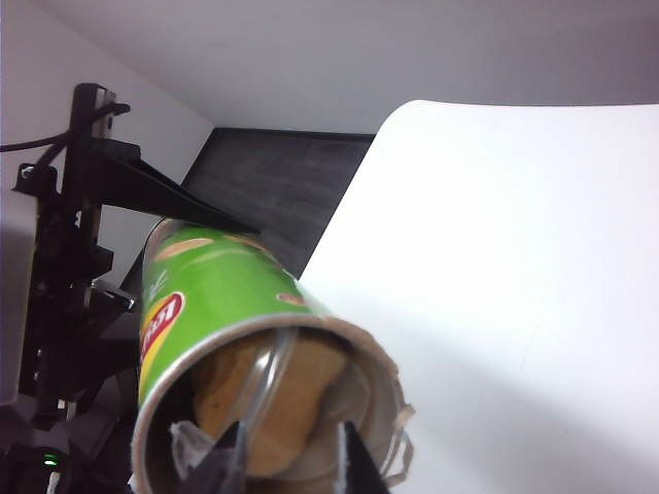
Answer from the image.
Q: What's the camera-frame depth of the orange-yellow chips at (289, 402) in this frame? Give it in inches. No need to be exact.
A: approximately 5 inches
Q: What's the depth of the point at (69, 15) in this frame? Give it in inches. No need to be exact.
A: approximately 95 inches
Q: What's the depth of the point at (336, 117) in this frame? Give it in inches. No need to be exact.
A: approximately 76 inches
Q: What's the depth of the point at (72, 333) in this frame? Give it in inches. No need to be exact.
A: approximately 9 inches
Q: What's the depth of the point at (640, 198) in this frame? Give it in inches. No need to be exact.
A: approximately 14 inches
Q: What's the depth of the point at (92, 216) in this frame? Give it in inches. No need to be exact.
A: approximately 9 inches
